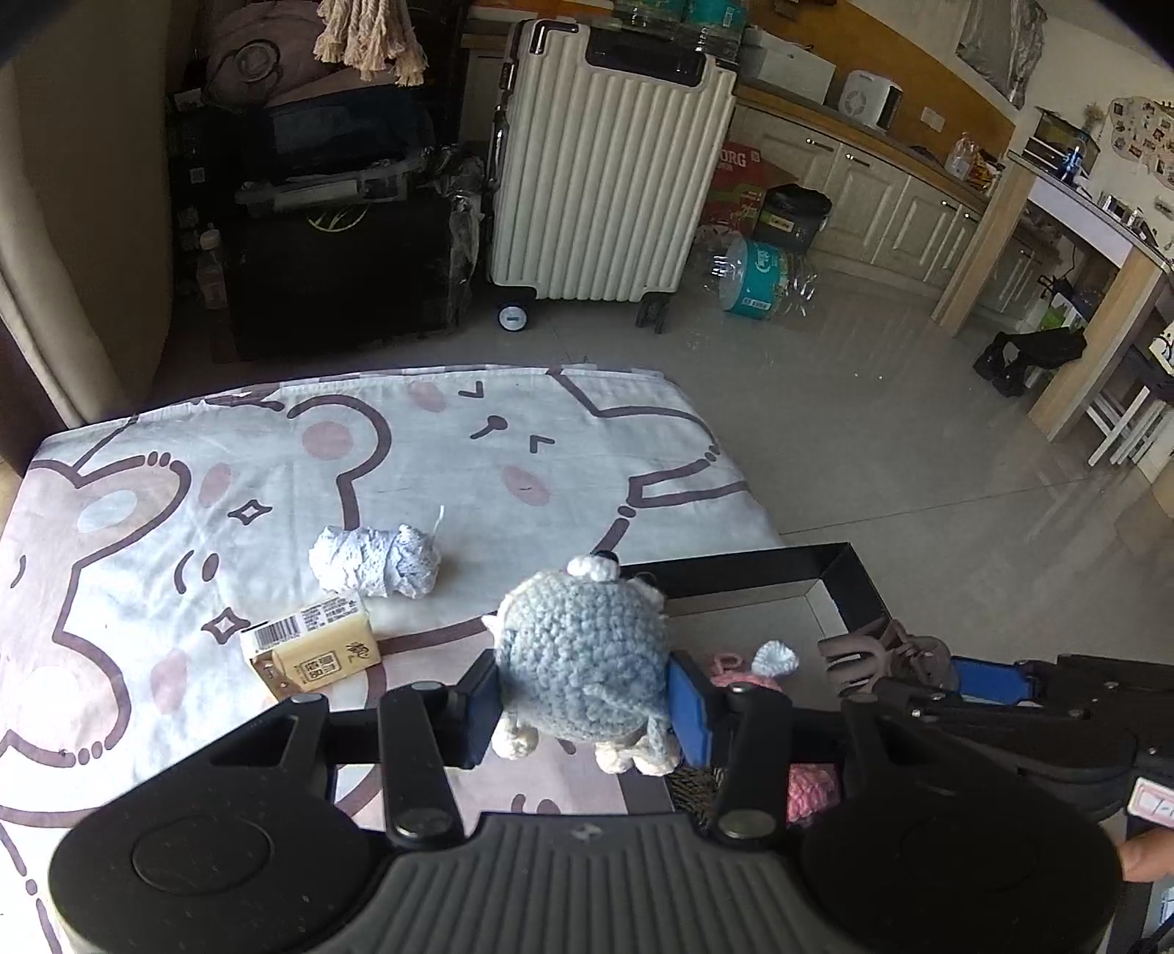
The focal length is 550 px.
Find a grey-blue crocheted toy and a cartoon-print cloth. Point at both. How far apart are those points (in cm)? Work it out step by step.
Grey-blue crocheted toy: at (580, 641), depth ≈ 13.4 cm
Cartoon-print cloth: at (165, 531), depth ≈ 33.8 cm
Offset in the image plane ≈ 33.0 cm
Depth offset = 33.8 − 13.4 = 20.4 cm
Straight-line distance = √(offset in the image plane² + depth offset²) = √(33.0² + 20.4²) = 38.8 cm
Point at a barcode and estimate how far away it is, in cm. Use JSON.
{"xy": [283, 630], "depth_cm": 26.3}
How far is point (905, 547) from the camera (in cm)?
75.0
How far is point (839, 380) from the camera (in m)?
1.037
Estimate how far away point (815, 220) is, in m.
1.129
